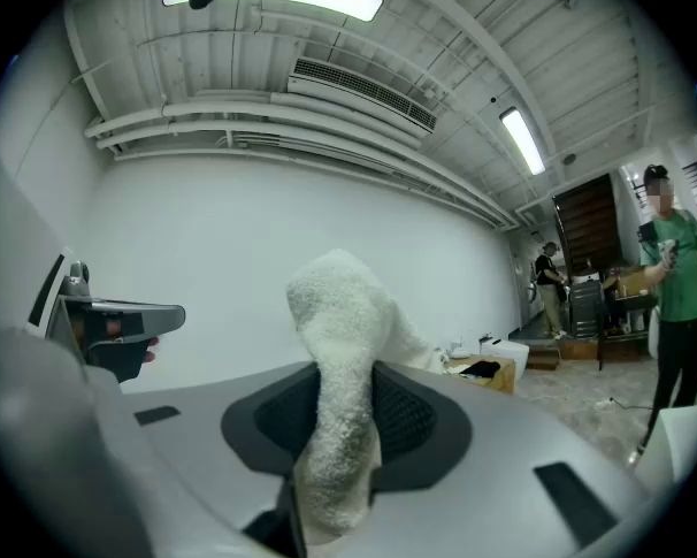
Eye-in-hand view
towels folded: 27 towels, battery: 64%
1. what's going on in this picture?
a gripper is holding a fluffy white cloth in a white-walled room, with two people standing off to the right.
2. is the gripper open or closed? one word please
closed
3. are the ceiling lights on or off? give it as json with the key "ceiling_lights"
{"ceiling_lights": "on"}
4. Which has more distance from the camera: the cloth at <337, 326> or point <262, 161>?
Point <262, 161>
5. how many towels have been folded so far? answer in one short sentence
27 towels have been folded so far.
